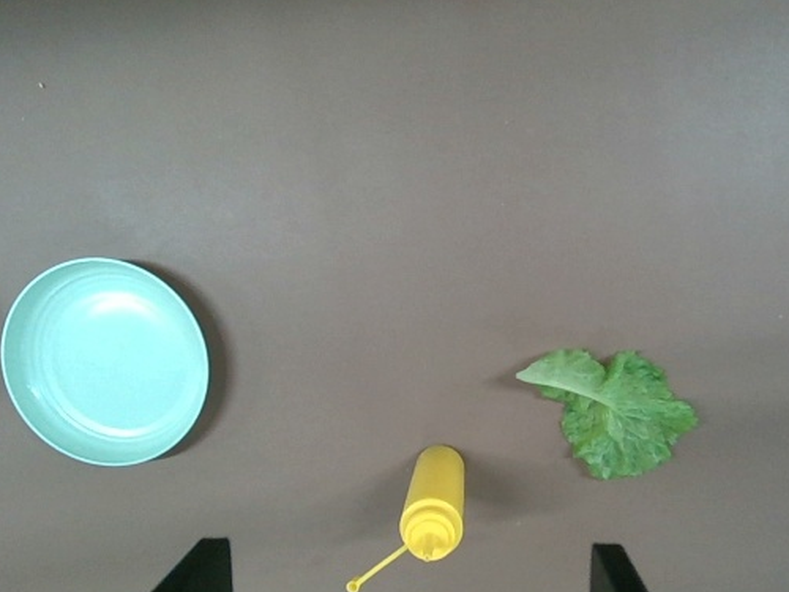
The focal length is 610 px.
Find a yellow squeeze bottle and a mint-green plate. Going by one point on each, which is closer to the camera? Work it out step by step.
Yellow squeeze bottle: at (434, 502), depth ≈ 45.5 cm
Mint-green plate: at (106, 359), depth ≈ 58.6 cm
Comparison: 45.5 < 58.6
Answer: yellow squeeze bottle
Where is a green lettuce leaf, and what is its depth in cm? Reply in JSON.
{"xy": [620, 412], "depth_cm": 55.9}
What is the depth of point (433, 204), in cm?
55.9
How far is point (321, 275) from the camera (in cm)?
57.2
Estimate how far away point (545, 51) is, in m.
0.536
